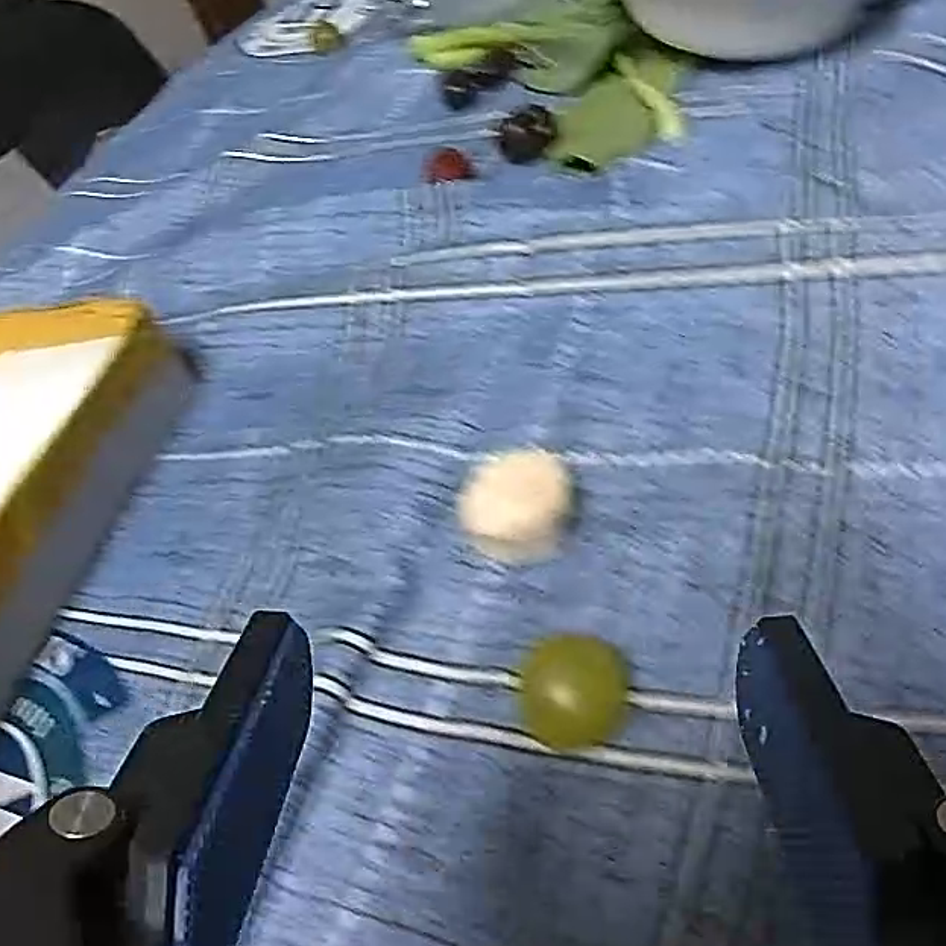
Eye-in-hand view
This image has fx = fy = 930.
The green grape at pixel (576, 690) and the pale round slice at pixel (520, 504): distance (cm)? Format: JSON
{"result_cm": 5.8}

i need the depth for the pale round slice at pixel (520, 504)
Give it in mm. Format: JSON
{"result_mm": 232}

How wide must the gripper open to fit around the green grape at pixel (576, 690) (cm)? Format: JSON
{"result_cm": 2.5}

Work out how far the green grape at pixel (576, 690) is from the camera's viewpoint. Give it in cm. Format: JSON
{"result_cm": 18.6}

